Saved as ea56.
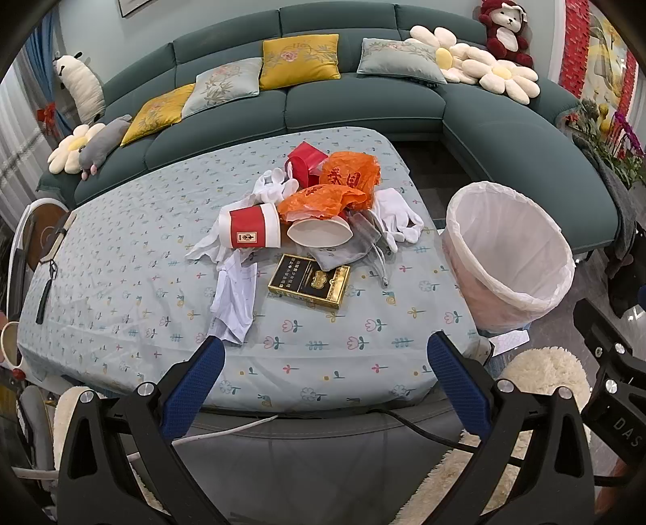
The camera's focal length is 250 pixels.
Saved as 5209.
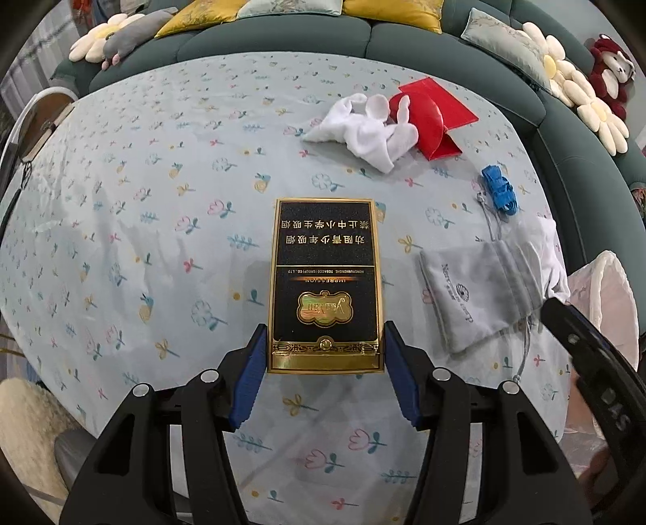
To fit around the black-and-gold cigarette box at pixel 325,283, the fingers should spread 5.3 cm.
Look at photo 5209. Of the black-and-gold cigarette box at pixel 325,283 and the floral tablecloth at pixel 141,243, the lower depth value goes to the black-and-gold cigarette box.
